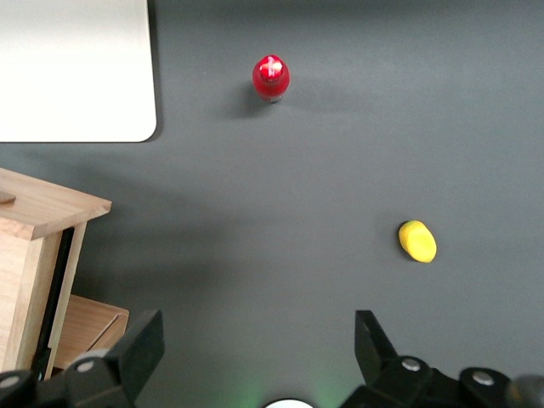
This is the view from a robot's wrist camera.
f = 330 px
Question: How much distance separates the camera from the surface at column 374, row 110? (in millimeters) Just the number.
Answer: 570

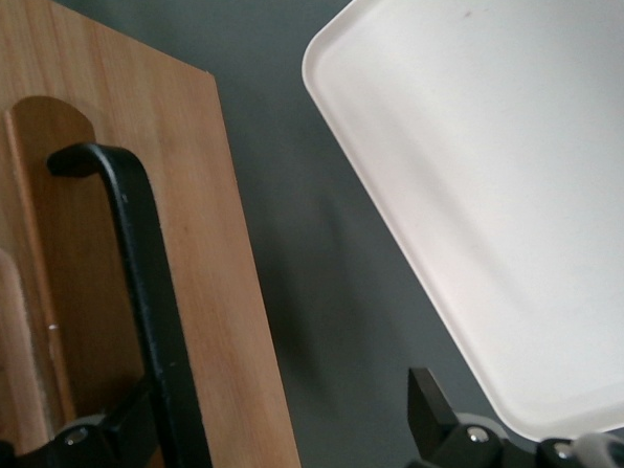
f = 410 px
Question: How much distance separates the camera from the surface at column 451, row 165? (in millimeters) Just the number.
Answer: 325

